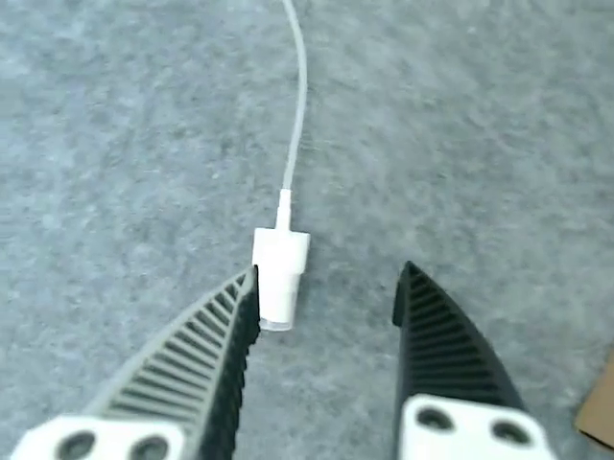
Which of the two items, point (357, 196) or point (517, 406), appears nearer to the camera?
point (517, 406)

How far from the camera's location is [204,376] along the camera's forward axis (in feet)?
0.302

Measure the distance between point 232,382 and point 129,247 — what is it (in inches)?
4.64

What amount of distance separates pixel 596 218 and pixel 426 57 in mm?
112

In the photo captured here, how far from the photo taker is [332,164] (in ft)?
0.657

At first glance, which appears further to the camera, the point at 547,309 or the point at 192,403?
the point at 547,309

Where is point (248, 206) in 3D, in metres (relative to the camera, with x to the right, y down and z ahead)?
(-0.026, -0.012, 0.200)

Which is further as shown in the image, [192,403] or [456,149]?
[456,149]

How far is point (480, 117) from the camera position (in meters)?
0.204

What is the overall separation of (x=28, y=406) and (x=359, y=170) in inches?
7.25

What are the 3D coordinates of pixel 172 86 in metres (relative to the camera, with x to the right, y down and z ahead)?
(-0.061, -0.067, 0.198)

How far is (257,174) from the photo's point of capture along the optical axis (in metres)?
0.200

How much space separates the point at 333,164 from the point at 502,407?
0.448ft

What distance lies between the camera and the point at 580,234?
0.206m

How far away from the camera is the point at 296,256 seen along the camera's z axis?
0.191 meters

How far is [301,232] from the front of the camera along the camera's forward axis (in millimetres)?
199

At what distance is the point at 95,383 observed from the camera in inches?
7.70

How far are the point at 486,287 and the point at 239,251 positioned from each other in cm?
11.7

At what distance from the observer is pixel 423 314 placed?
11.3 cm

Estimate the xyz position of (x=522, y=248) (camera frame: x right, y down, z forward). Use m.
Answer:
(0.102, 0.007, 0.205)

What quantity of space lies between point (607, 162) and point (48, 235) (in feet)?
0.860
